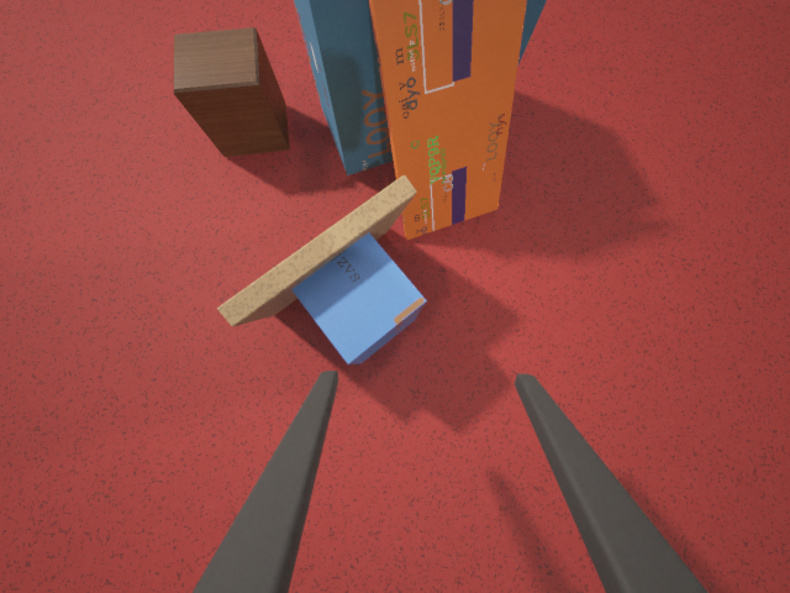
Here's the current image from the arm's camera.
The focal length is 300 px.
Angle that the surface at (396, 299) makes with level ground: 0 degrees
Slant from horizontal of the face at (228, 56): 0 degrees
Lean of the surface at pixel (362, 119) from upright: 0 degrees
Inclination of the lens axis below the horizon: 78 degrees
